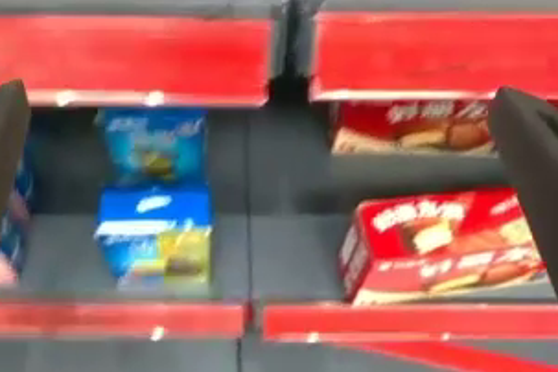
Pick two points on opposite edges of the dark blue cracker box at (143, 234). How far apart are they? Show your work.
Actual span ≈ 10.3 cm
Edges: (94, 234), (209, 234)
Span in pixels = 209 - 94 = 115 px
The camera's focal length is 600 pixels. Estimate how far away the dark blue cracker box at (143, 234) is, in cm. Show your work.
Depth = focal length · actual span / span in pixels = 600 · 10.3 / 115 = 53.7 cm
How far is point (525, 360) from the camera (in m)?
0.969
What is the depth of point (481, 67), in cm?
28.1
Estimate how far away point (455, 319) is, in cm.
64.7
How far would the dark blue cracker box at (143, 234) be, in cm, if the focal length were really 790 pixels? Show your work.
Depth = focal length · actual span / span in pixels = 790 · 10.3 / 115 = 70.8 cm
